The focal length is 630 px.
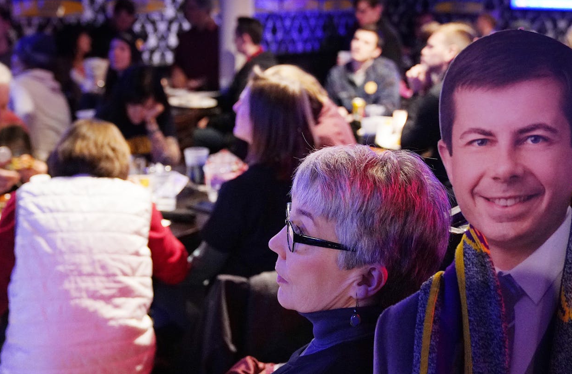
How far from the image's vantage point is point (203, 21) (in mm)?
6285

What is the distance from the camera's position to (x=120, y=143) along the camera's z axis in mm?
2154

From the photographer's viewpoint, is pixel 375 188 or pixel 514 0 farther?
pixel 514 0

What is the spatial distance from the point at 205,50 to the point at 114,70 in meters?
1.67

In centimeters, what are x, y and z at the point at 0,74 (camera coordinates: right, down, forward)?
(-134, -52, 294)

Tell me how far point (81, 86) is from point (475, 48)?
4676 millimetres

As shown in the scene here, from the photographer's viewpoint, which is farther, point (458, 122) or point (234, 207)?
point (234, 207)

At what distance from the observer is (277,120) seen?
2231mm

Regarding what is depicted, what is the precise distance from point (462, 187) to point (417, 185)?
0.15 metres

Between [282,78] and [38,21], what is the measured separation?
4.72 m

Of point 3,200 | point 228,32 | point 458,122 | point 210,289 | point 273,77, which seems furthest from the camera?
point 228,32

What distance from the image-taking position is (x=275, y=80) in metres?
2.28

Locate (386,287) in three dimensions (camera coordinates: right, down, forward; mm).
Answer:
(193, 195, 1219)

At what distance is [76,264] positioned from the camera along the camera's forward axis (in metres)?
1.86

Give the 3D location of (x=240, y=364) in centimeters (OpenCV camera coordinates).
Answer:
(-12, 48, 171)

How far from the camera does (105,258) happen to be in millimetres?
1891

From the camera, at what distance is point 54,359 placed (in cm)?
185

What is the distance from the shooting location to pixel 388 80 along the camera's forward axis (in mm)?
4878

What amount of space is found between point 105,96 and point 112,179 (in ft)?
8.52

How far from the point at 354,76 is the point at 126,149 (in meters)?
3.14

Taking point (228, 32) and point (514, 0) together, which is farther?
point (514, 0)

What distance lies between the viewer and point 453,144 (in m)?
1.07

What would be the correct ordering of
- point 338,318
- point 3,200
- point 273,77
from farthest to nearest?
1. point 3,200
2. point 273,77
3. point 338,318
